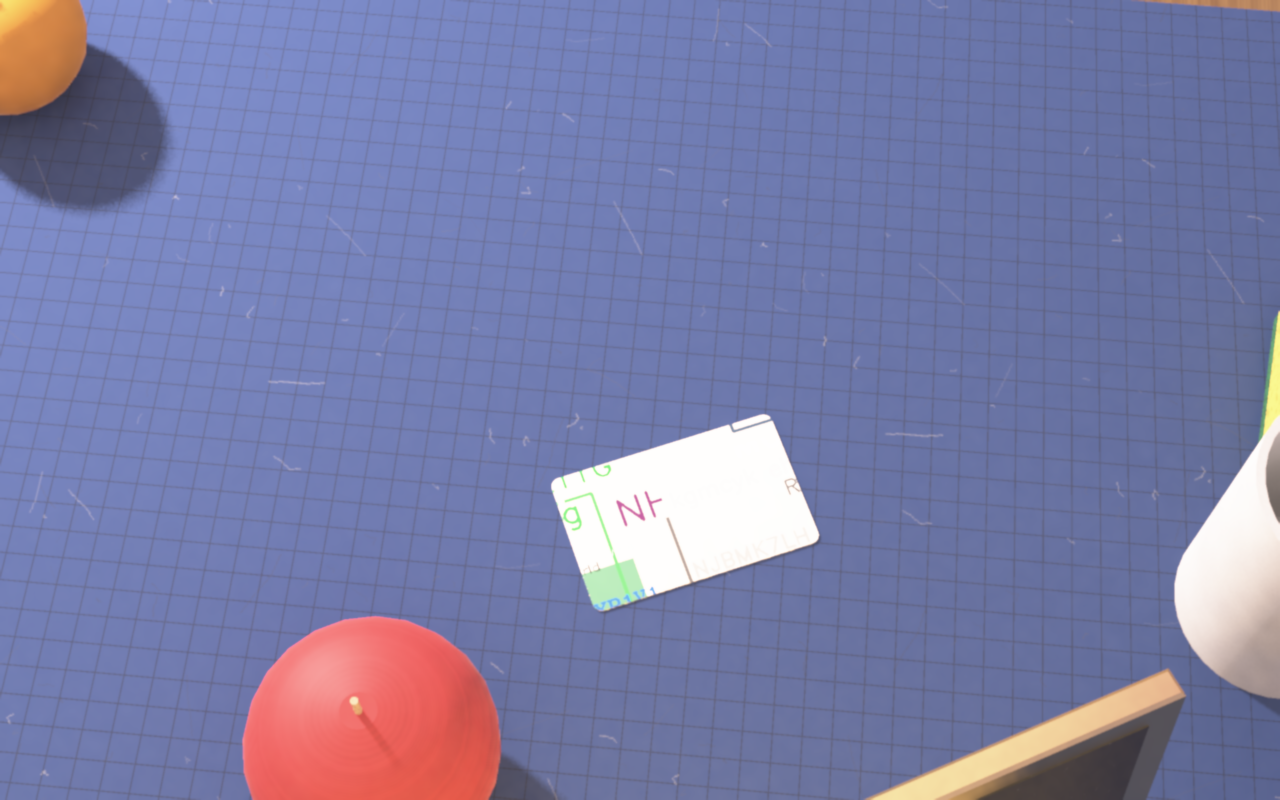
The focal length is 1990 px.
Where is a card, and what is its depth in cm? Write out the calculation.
Location: (683, 512)
Edges: (573, 547), (793, 476)
Apparent size = √((793 - 573)² + (547 - 476)²) = 231 px
True size ≈ 8.5 cm
Depth = focal length × true size / apparent size = 1990 × 8.5 / 231 = 73.2 cm
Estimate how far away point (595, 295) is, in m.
0.77
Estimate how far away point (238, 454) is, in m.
0.74
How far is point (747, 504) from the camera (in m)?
0.73
